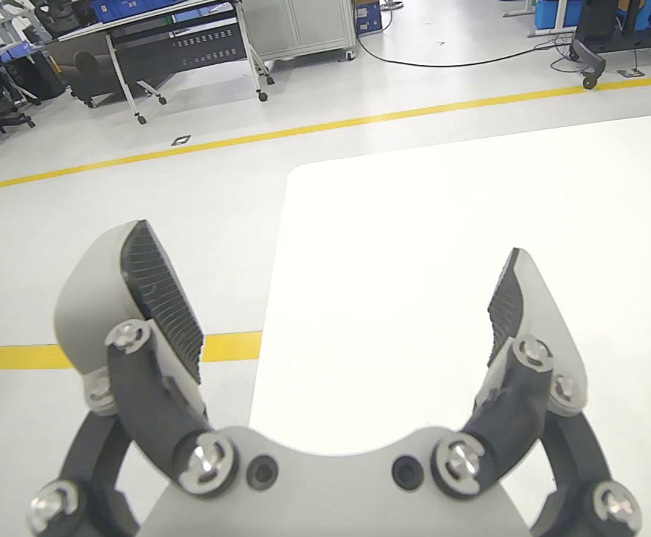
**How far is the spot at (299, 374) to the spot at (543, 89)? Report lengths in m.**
2.338 metres.

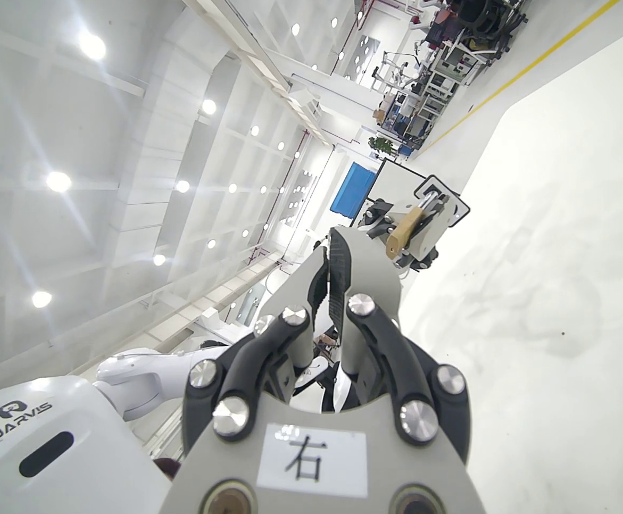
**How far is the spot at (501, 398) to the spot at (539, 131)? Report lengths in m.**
0.391 metres.

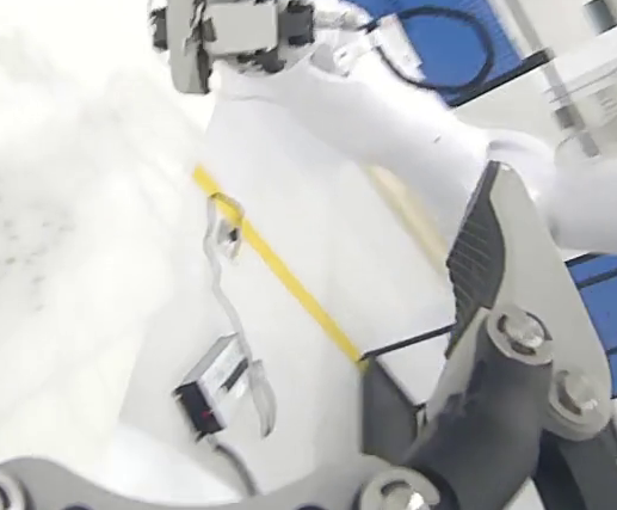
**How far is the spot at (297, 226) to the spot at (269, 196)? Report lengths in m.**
0.233 metres.

